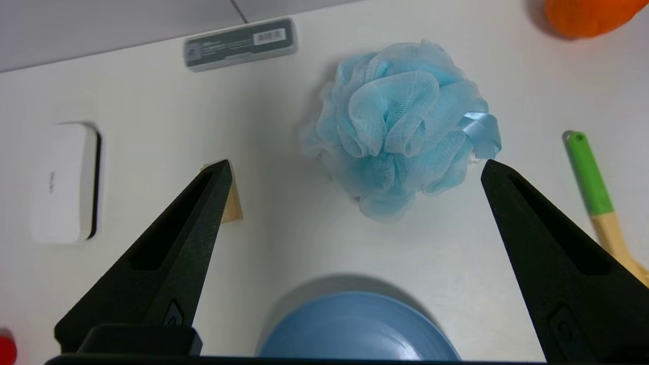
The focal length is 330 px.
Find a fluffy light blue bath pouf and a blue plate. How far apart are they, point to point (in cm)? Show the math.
Fluffy light blue bath pouf: pixel (395, 135), depth ≈ 22.8 cm
Blue plate: pixel (355, 326), depth ≈ 31.2 cm
Difference across the image ≈ 17.0 cm
Depth difference = 31.2 − 22.8 = 8.4 cm
Distance = √(difference across the image² + depth difference²) = √(17.0² + 8.4²) = 19.0 cm
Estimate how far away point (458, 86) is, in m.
0.239
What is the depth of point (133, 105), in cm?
38.6
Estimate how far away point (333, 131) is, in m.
0.260
